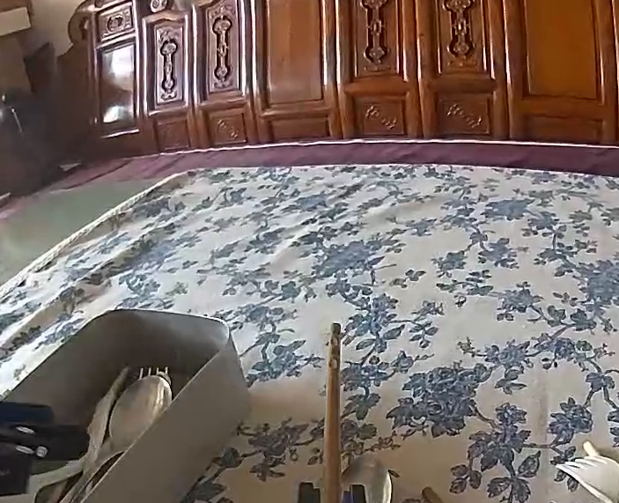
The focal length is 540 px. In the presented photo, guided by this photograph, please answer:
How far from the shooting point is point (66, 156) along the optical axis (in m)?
1.983

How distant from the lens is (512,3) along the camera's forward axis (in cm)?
116.9

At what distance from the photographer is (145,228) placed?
67.8cm

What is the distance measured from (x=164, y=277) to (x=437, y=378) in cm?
30.3

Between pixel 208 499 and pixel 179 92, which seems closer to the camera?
pixel 208 499

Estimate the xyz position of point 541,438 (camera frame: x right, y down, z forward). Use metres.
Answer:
(0.125, 0.096, 0.259)

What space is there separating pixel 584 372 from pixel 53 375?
13.39 inches

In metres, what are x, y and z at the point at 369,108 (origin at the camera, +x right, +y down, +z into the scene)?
(0.153, -0.382, 1.403)

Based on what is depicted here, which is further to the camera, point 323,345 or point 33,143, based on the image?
point 33,143

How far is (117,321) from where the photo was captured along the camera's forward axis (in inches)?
14.13

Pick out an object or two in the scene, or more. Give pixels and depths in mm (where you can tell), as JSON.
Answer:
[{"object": "tablecloth", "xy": [599, 269], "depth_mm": 413}, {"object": "wooden chopstick", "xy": [333, 410]}]

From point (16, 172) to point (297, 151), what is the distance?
3.740ft

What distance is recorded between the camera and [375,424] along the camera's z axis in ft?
0.963

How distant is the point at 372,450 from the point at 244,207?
44.6 cm

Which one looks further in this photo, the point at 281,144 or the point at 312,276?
the point at 281,144

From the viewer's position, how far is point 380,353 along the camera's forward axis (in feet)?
1.158

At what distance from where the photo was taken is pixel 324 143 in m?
1.414

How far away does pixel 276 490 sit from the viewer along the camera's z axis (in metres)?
0.259
